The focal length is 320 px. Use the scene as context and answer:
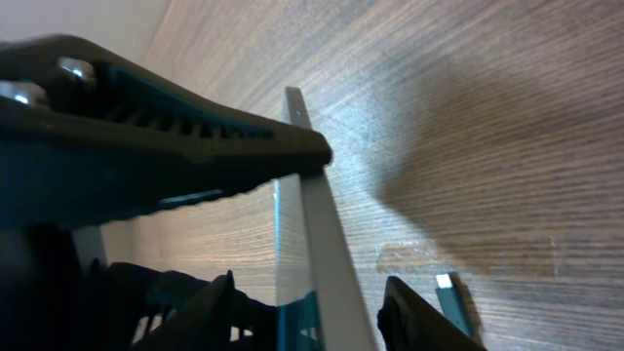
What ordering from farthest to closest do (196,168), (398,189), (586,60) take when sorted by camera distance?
(398,189) → (586,60) → (196,168)

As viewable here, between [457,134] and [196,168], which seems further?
[457,134]

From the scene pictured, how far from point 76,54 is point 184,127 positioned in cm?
3.2

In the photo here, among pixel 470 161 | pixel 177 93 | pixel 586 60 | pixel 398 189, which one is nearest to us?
pixel 177 93

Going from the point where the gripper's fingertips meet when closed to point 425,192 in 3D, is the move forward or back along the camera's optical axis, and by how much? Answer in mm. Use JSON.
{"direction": "forward", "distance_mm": 72}

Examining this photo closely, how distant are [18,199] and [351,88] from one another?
181 mm

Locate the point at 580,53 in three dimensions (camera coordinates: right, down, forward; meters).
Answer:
(0.102, -0.045, 0.117)

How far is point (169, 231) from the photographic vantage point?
503mm

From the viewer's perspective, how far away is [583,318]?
0.120m

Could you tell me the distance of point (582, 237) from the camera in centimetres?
11.9

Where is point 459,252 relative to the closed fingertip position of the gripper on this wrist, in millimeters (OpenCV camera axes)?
(74, 3, 60)

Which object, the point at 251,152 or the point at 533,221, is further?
the point at 533,221

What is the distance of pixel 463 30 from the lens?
0.149m

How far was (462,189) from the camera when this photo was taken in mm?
152

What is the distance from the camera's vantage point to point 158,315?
0.410ft

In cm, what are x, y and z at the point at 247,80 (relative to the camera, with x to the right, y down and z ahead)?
(-5.9, -9.0, 30.2)

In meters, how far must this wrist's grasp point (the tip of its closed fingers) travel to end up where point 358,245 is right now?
0.114

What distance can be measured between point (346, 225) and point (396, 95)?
3.49 inches

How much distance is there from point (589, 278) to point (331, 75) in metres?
0.171

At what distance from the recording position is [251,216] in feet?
1.005

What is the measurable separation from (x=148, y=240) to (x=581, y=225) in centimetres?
63.8

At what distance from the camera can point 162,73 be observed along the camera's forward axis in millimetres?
503

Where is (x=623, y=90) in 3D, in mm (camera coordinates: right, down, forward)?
(109, -29, 109)

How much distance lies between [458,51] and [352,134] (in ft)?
0.251

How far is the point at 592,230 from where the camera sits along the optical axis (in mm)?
117

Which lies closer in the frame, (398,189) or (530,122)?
(530,122)

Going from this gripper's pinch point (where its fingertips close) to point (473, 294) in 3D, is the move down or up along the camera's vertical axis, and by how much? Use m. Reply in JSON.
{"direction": "down", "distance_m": 0.023}
